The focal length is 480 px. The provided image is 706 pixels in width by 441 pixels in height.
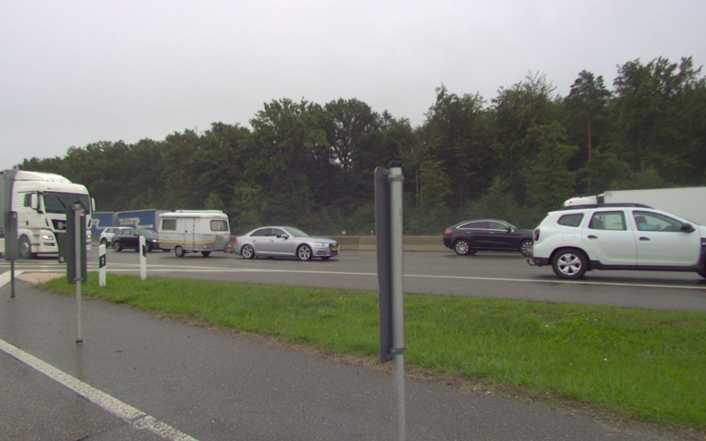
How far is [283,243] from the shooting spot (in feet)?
61.9

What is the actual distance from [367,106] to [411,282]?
8252 mm

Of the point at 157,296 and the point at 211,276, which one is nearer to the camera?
the point at 157,296

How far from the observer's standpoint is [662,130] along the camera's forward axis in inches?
2993

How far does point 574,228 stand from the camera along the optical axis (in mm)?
10837

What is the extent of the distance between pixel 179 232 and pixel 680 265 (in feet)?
59.9

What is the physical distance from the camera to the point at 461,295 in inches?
309

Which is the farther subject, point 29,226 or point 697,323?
point 29,226

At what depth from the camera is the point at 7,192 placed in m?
20.9

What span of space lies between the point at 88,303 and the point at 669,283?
1133cm

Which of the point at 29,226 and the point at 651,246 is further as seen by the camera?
the point at 29,226

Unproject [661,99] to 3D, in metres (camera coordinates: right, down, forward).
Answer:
(45.35, -17.47, 76.14)

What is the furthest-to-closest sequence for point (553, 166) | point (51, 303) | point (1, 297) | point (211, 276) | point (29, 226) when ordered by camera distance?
1. point (553, 166)
2. point (29, 226)
3. point (211, 276)
4. point (1, 297)
5. point (51, 303)

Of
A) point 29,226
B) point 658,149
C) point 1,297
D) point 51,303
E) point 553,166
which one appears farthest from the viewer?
point 658,149

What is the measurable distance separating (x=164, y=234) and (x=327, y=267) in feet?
33.2

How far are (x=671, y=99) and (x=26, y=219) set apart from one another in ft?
289

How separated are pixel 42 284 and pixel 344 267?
8586 millimetres

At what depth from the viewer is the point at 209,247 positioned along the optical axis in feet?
71.0

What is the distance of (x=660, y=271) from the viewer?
33.3 feet

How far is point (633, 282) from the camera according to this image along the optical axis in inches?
406

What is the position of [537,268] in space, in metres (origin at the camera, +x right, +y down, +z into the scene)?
(4.05, 1.04, 11.14)

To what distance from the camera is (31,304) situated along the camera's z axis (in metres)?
8.63

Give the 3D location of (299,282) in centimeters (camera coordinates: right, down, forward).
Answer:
(-114, 129, 1018)
